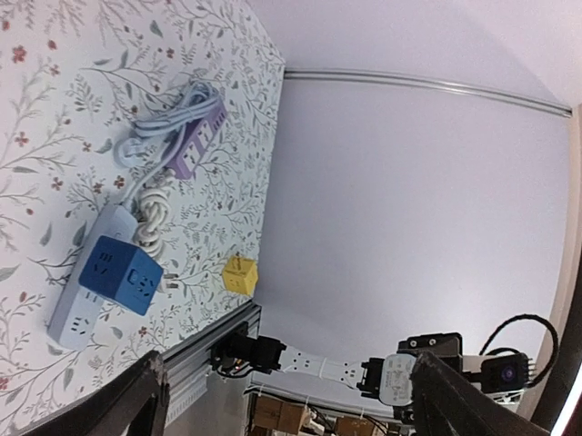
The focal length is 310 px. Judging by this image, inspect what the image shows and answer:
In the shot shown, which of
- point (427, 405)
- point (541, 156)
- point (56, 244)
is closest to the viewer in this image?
point (427, 405)

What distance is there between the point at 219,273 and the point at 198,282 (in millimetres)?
88

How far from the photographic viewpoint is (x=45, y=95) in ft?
0.72

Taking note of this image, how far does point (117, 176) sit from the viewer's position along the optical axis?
1.113 feet

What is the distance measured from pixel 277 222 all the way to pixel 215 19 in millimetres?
601

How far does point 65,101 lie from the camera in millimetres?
244

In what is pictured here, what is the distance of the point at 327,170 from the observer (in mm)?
894

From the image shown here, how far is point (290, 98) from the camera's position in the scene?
0.93 meters

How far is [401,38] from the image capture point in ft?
2.05

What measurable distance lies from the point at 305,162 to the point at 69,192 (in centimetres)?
71.2

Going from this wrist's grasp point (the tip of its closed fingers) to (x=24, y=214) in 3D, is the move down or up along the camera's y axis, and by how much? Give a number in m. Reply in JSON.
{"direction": "up", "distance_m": 0.051}

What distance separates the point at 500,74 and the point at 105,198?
927 mm

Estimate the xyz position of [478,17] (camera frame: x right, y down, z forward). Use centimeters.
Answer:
(38.8, -39.9, 46.2)

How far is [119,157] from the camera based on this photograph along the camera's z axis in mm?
328

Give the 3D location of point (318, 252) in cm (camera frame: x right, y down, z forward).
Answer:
(8.9, 11.7, 89.8)

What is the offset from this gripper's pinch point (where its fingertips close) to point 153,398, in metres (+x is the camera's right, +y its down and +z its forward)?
(-0.043, 0.006, -0.013)

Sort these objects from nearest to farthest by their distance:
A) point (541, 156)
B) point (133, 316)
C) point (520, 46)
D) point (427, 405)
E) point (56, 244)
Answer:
point (427, 405), point (56, 244), point (133, 316), point (520, 46), point (541, 156)

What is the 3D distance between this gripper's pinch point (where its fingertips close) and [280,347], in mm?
636

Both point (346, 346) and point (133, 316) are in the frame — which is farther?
point (346, 346)

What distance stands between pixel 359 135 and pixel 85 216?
0.76 meters

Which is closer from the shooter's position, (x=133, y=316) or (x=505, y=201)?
(x=133, y=316)

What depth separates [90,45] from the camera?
254mm

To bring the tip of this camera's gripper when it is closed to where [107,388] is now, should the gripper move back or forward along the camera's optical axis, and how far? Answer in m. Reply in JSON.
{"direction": "back", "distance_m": 0.027}

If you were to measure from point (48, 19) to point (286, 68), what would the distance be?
0.79 m

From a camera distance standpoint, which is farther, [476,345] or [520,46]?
[476,345]

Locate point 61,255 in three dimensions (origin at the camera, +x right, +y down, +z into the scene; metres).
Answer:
(-0.241, 0.046, 0.267)

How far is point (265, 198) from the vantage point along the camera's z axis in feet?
2.83
